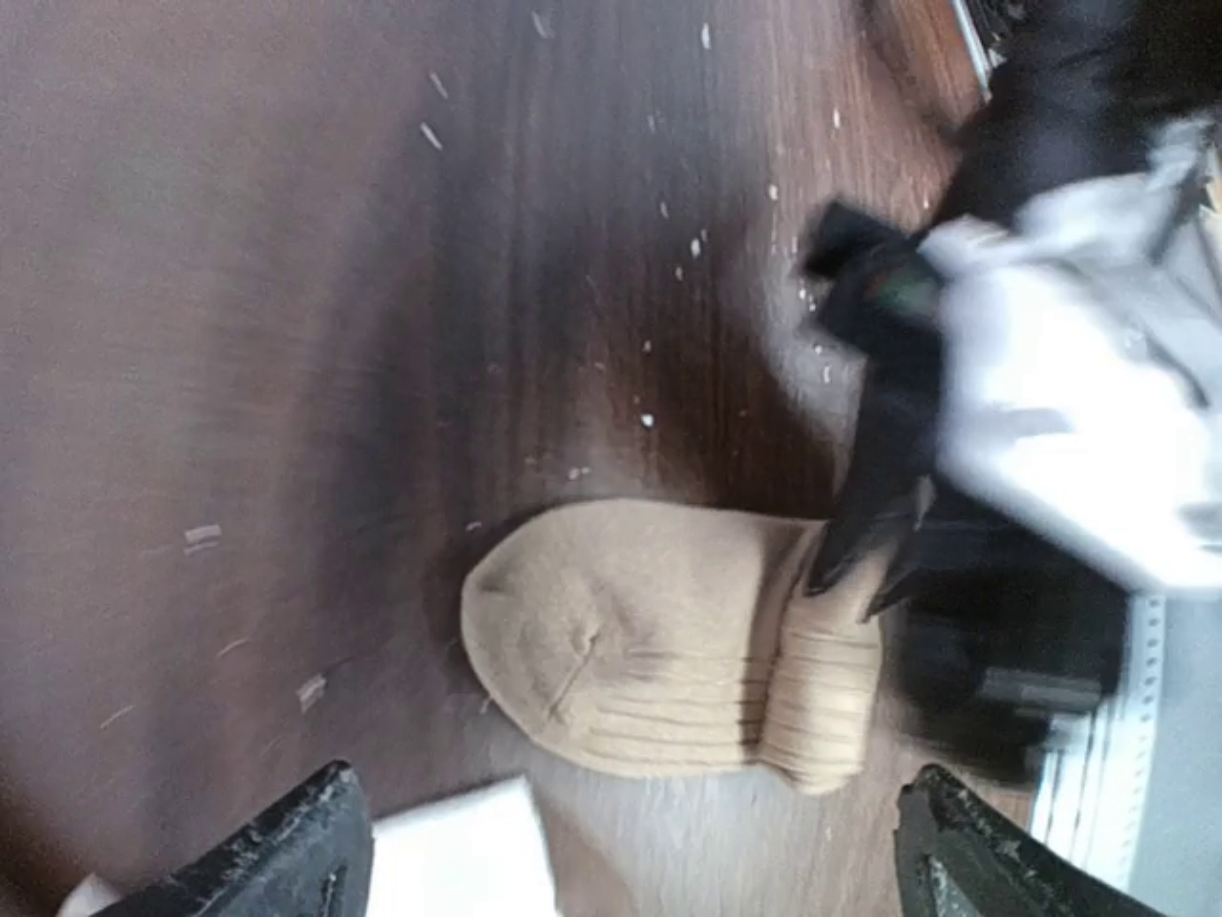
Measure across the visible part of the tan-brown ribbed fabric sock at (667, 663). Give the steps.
Actual size ≈ 7.8 cm
Endpoints: (658, 774), (682, 506)
Apparent size = sqrt((682 - 658)^2 + (774 - 506)^2) = 269 px
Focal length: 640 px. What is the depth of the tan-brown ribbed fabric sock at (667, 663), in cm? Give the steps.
Depth = focal length * actual size / apparent size = 640 * 7.8 / 269 = 18.6 cm
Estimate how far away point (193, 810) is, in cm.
12.6
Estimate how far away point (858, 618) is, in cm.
16.8
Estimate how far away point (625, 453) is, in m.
0.181
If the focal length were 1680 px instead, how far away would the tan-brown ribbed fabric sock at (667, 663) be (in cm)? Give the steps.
Depth = focal length * actual size / apparent size = 1680 * 7.8 / 269 = 48.7 cm
